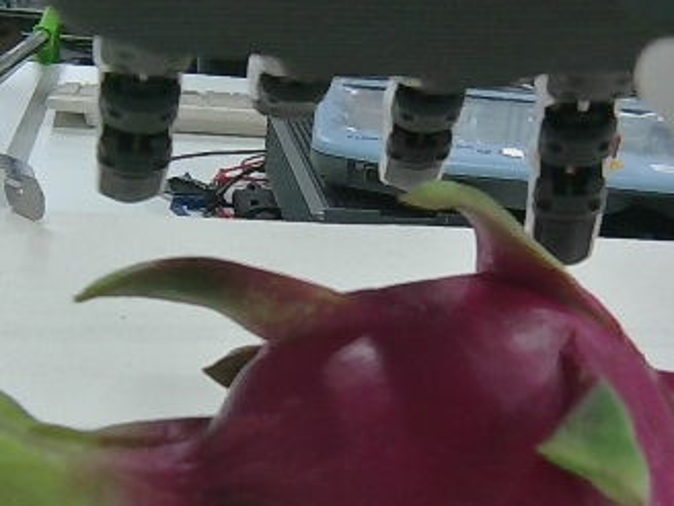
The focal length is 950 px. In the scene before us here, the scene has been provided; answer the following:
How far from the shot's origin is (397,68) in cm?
9.9

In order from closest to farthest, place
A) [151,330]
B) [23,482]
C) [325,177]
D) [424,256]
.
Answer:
[23,482] → [151,330] → [424,256] → [325,177]

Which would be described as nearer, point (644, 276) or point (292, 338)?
point (292, 338)

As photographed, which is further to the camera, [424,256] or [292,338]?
[424,256]

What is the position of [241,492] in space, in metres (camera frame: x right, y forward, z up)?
(-0.017, 0.171, -0.044)

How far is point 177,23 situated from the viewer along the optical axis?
0.308 ft

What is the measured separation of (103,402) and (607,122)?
0.207 meters

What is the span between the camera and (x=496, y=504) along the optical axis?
0.162 m

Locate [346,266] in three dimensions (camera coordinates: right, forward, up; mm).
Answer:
(4, 448, -6)

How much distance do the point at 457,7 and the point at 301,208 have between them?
0.526 metres

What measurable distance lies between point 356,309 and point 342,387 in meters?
0.020

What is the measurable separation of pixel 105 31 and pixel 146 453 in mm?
104

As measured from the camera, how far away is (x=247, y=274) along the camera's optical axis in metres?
0.186

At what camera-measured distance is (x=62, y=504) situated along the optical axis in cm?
16.1

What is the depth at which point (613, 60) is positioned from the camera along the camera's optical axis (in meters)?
0.096

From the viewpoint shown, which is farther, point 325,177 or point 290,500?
point 325,177

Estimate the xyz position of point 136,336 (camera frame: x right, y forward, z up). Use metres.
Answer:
(-0.077, 0.365, -0.032)

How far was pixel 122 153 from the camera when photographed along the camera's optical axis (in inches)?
6.78

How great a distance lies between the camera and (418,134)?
7.24 inches

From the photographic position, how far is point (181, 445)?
0.182m

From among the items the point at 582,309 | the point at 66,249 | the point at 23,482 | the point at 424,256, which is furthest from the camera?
the point at 424,256

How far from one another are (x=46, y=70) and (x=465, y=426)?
1.005 metres
